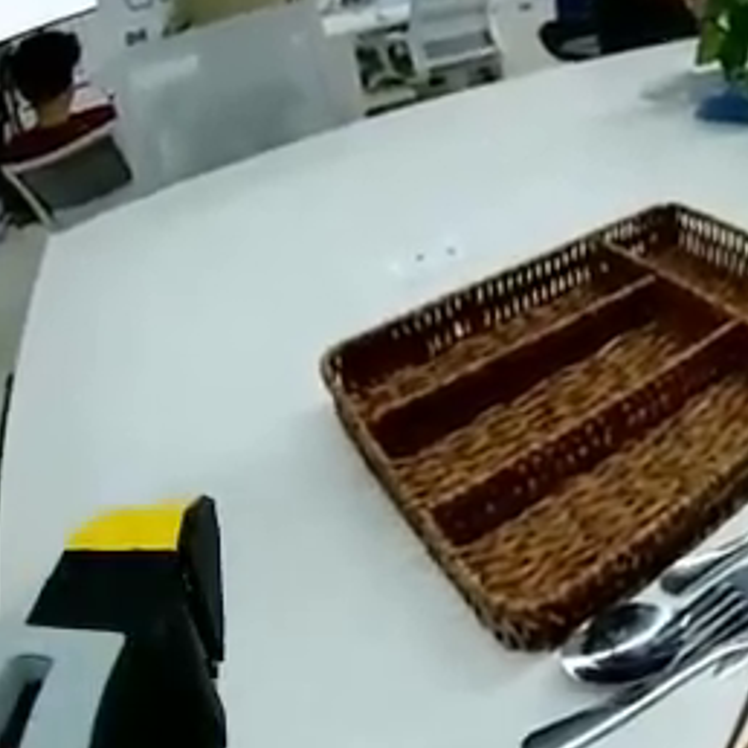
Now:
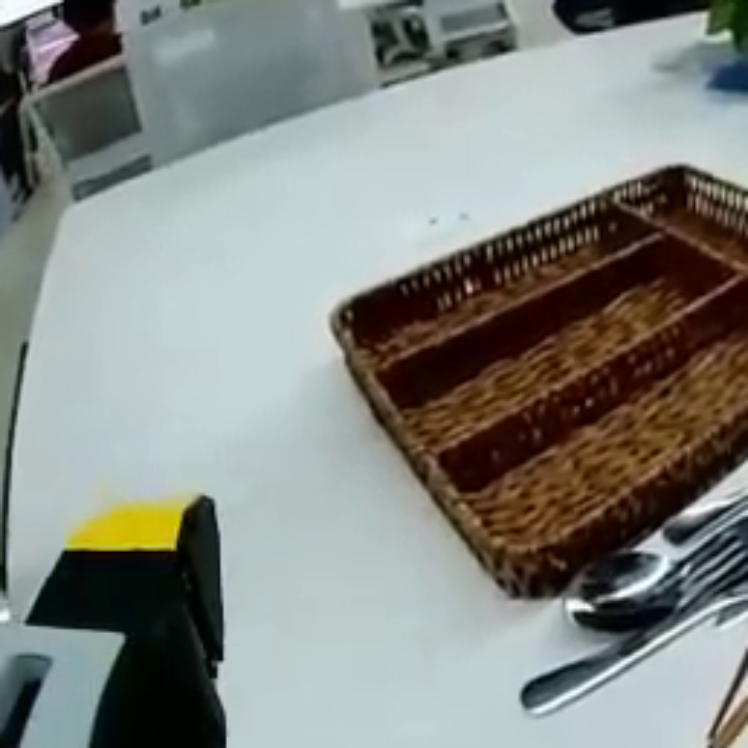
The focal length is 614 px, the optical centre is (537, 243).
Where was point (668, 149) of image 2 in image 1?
[657, 185]
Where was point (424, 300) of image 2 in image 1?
[415, 344]
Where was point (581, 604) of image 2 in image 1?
[582, 660]
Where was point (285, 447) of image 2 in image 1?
[276, 496]
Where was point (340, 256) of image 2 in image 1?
[327, 295]
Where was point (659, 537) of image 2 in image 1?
[657, 588]
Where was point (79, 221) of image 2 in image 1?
[64, 250]
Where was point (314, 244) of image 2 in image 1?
[301, 282]
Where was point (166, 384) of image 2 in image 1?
[153, 426]
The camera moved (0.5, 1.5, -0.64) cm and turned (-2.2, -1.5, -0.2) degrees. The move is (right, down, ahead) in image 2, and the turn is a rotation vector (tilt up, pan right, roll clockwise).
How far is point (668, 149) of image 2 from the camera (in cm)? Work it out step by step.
Same point in image 1: (657, 185)
Lens distortion: small
Corrected for the turn = (657, 185) rotated by (2.2, 1.5, 0.2) degrees = (675, 161)
Parallax in y = 161 - 149 = 12 px
Pixels from centre = 161 - 243 = -82 px
Depth = (focal length * move down - pixels from centre * move ahead) / parallax = (614 * 1.5 - (-82) * (-0.64)) / 12 = (921 - 52.48) / 12 = 868.52 / 12 = 72.4 cm
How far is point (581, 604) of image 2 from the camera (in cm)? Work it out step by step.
Same point in image 1: (582, 660)
Lens distortion: too large to triangulate
Depth ≈ 24.5 cm
